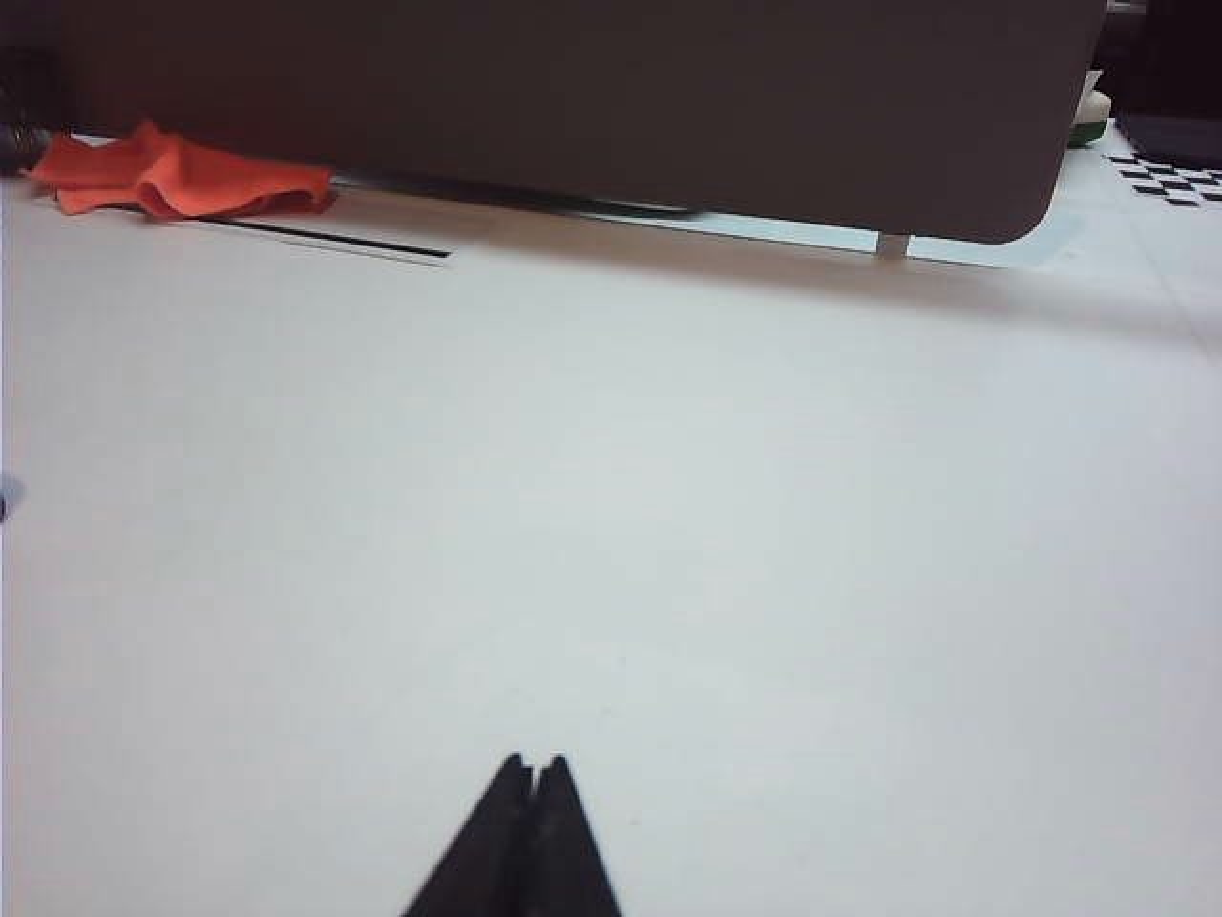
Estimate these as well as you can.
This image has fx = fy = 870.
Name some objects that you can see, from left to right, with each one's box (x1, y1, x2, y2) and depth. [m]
- orange cloth: [29, 120, 330, 218], 0.709 m
- black and white checkerboard: [1107, 155, 1222, 208], 0.904 m

